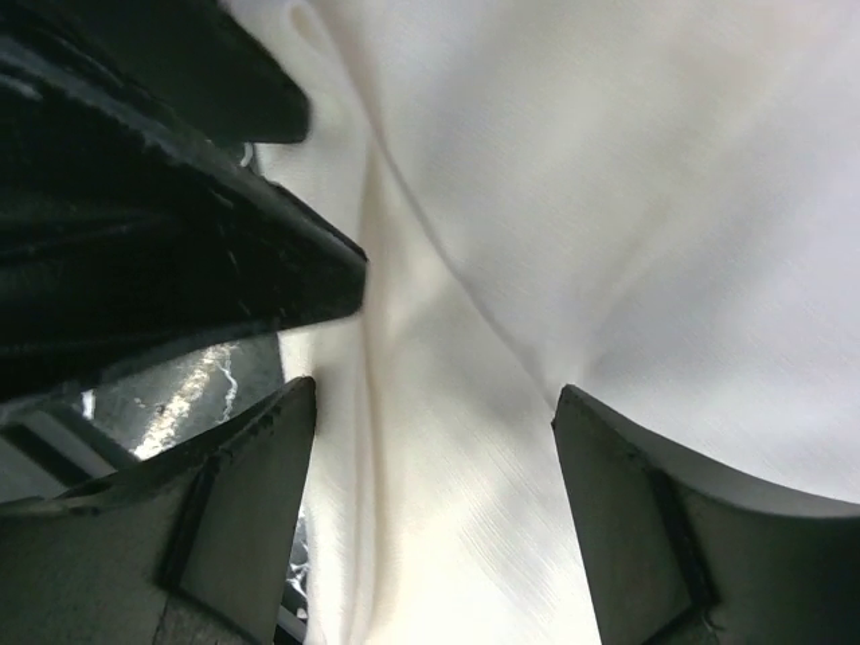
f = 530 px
Question: The cream fabric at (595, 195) — how far ahead of the fingertips along the approach axis?
a) 2 centimetres
b) 3 centimetres
Answer: b)

Question: Looking at the image, how far left or right of the fingertips is the cream fabric?
a) 4 centimetres to the left
b) 4 centimetres to the right
Answer: b)

